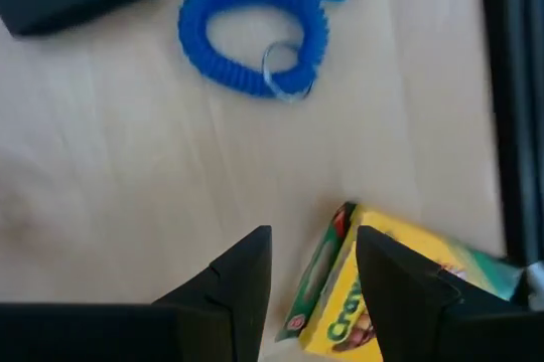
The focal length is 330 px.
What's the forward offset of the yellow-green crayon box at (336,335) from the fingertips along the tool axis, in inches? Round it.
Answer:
About 1 inch
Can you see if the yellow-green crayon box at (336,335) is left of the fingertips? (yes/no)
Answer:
No
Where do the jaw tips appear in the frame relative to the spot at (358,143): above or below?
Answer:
Below
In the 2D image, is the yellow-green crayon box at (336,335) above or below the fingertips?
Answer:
Below
